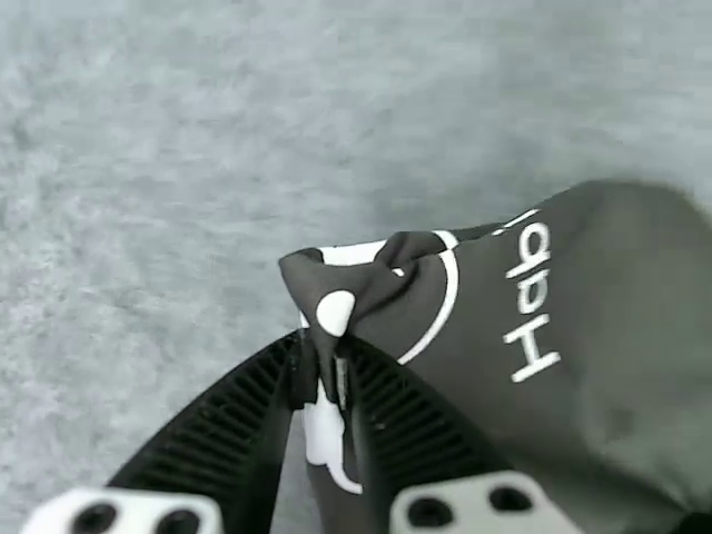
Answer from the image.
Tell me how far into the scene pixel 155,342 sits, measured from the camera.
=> about 171 mm
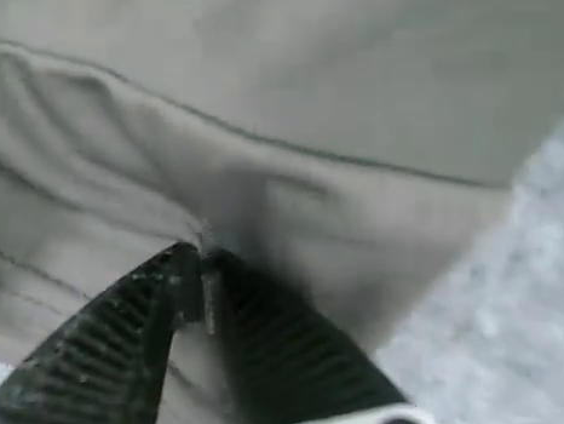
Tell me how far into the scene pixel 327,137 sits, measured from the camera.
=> about 113 mm
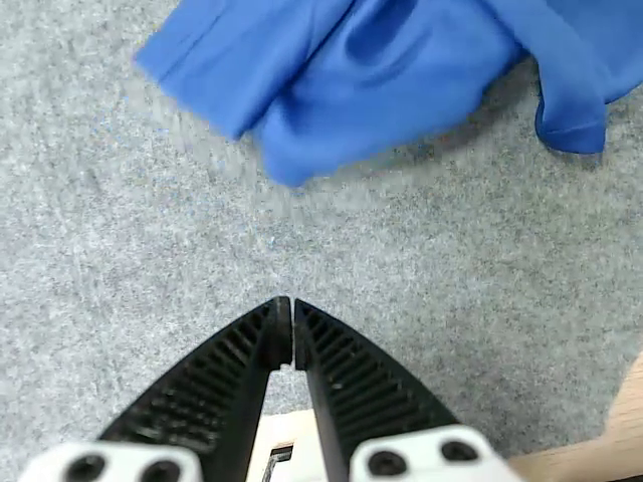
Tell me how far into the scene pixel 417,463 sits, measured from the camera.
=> about 71 mm
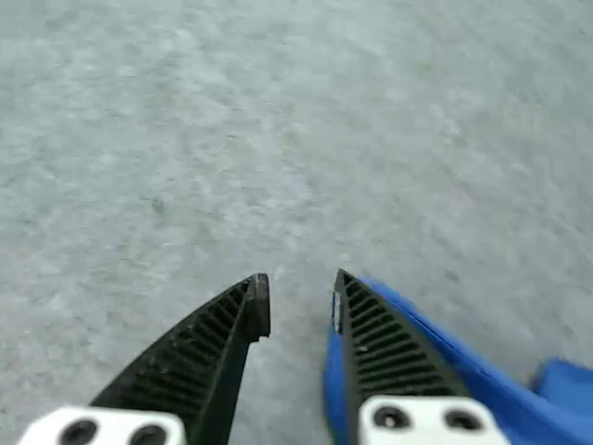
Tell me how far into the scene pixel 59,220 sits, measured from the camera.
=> about 191 mm
